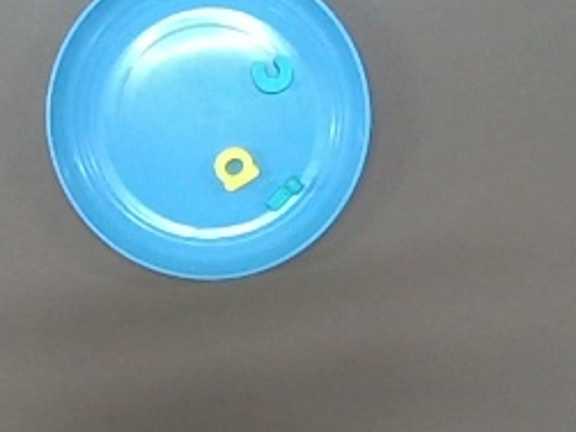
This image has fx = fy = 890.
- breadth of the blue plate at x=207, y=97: 198 millimetres
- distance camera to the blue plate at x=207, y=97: 558 millimetres
